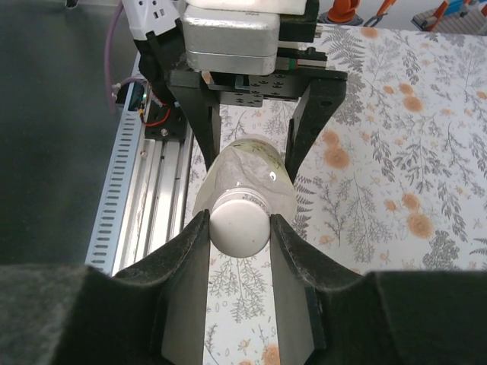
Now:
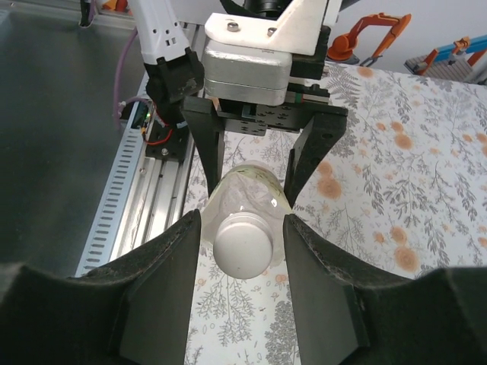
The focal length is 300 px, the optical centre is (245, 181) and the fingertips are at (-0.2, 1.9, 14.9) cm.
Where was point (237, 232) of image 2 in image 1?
[234, 210]
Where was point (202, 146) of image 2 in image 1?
[195, 122]
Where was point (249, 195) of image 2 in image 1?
[247, 170]
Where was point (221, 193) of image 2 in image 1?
[217, 169]
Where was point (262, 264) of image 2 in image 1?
[260, 242]
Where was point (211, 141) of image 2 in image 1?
[204, 116]
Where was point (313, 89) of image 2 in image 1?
[309, 53]
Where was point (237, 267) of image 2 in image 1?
[235, 245]
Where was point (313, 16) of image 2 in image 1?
out of view
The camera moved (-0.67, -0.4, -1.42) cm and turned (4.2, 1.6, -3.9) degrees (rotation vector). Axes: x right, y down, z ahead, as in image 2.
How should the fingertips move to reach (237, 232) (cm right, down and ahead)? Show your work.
Match in image 1: (234, 210)
Lens distortion: small, but the point shifts too little to triangulate reliably
Estimated depth ≈ 14.4 cm
Right of the camera = (x - centre x) × depth / focal length = (237 - 245) × 14.4 / 300 = -0.4 cm
Down from the camera = (y - centre y) × depth / focal length = (232 - 181) × 14.4 / 300 = 2.4 cm
From the fingertips = (right, down, depth) - fingertips = (-0.4, 2.4, 14.4) - (-0.2, 1.9, 14.9) = (-0.2, 0.5, -0.5) cm
Between the fingers? yes
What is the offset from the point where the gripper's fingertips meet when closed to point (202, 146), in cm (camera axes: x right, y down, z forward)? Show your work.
Match in image 1: (195, 122)
Lens distortion: small, but the point shifts too little to triangulate reliably
Estimated depth ≈ 23.1 cm
Right of the camera = (x - centre x) × depth / focal length = (202 - 245) × 23.1 / 300 = -3.3 cm
Down from the camera = (y - centre y) × depth / focal length = (146 - 181) × 23.1 / 300 = -2.7 cm
From the fingertips = (right, down, depth) - fingertips = (-3.3, -2.7, 23.1) - (-0.2, 1.9, 14.9) = (-3.1, -4.6, 8.2) cm
Between the fingers? no
